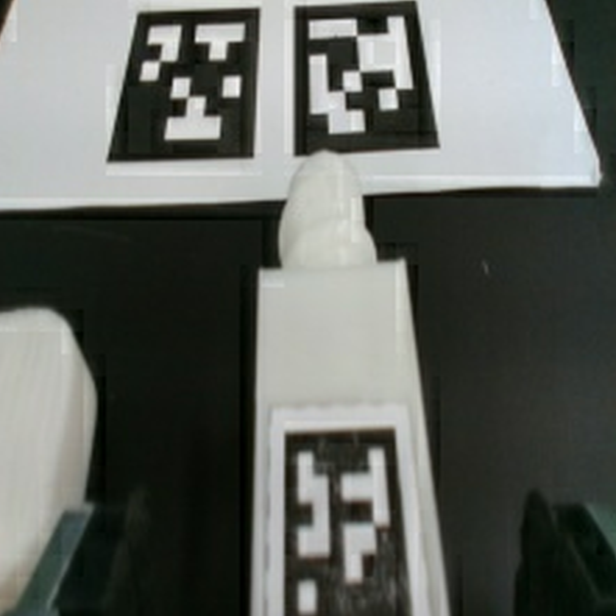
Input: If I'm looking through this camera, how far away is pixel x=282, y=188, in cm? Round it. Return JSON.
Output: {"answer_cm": 14}
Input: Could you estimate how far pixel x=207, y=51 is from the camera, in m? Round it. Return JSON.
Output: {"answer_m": 0.17}
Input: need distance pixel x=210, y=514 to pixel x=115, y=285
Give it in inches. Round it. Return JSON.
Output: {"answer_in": 2}
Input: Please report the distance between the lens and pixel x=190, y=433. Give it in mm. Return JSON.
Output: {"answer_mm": 111}
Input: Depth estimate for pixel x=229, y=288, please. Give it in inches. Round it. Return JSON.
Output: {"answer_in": 5}
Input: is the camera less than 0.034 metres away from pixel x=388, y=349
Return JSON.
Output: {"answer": false}
